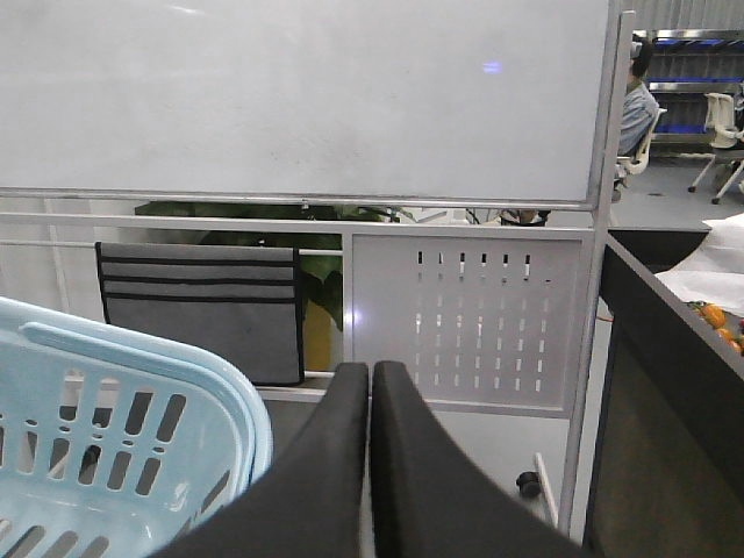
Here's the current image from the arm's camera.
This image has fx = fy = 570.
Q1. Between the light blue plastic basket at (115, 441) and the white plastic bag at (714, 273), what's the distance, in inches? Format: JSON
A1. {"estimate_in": 40.0}

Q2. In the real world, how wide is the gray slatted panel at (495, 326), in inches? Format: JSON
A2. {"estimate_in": 16.9}

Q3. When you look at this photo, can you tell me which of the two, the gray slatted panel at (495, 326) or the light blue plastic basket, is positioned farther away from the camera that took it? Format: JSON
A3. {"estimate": "gray slatted panel"}

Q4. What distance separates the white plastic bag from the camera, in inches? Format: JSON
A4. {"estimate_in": 39.5}

